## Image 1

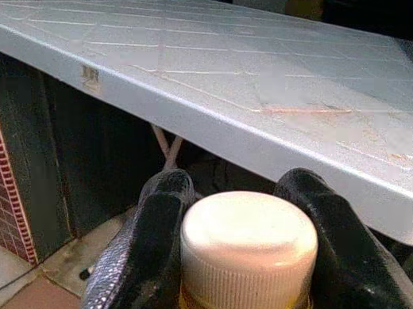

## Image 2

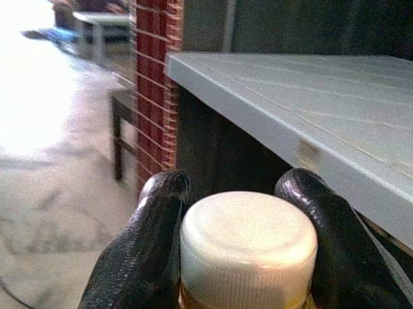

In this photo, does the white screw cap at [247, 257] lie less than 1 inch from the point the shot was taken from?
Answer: no
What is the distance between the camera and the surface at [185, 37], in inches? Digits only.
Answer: 23.5
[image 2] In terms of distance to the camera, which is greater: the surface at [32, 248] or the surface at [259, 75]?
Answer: surface at [32, 248]
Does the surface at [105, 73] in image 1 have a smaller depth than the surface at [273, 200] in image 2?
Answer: no
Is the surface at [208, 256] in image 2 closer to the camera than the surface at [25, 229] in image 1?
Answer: yes
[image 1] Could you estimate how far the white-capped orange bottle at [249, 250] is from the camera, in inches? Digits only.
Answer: 2.4
